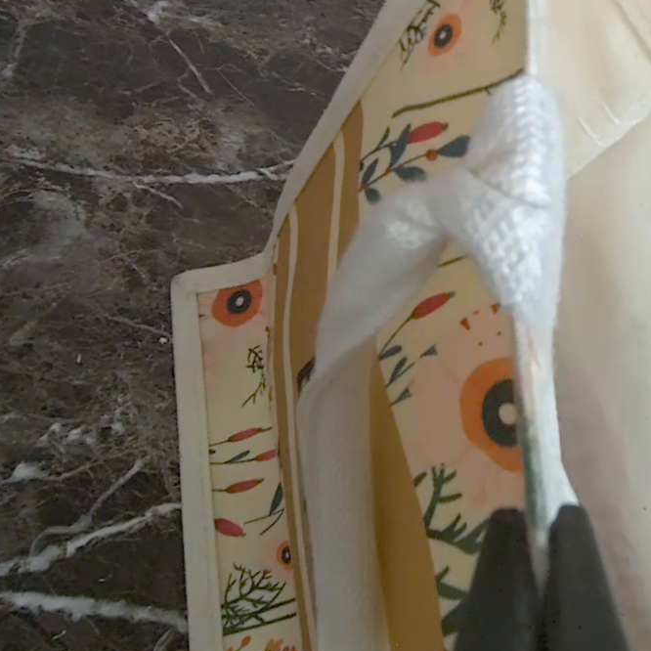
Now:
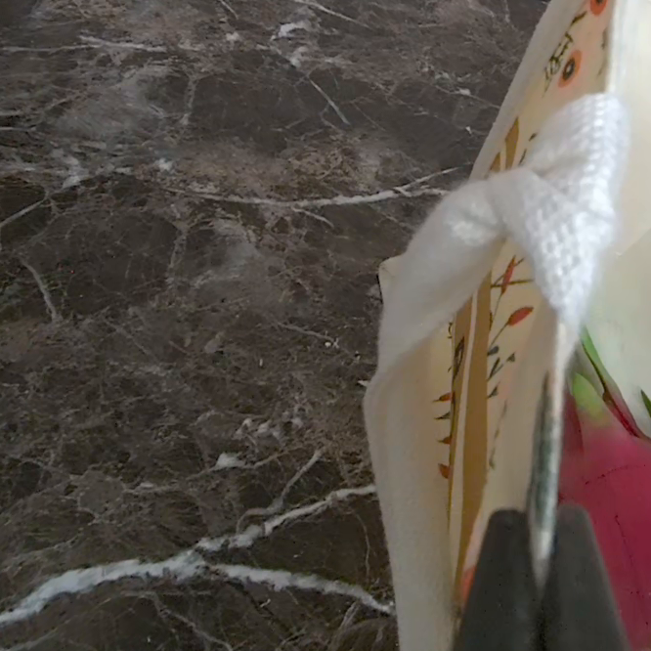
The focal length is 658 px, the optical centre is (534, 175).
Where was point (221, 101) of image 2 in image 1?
[57, 53]
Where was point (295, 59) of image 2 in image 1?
[154, 14]
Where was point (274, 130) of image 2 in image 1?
[120, 93]
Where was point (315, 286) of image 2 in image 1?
[154, 274]
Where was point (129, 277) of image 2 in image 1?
out of view
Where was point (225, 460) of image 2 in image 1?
[23, 471]
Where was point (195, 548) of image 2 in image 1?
out of view
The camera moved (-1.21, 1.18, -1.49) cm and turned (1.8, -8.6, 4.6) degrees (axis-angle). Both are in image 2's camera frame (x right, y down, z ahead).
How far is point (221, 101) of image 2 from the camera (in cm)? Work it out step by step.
Same point in image 1: (57, 53)
Lens distortion: small, but non-square pixels can throw off triangulation
Depth by eye ≈ 41.0 cm
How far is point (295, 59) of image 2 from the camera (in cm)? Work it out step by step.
Same point in image 1: (154, 14)
Lens distortion: small, but non-square pixels can throw off triangulation
Depth by eye ≈ 44.7 cm
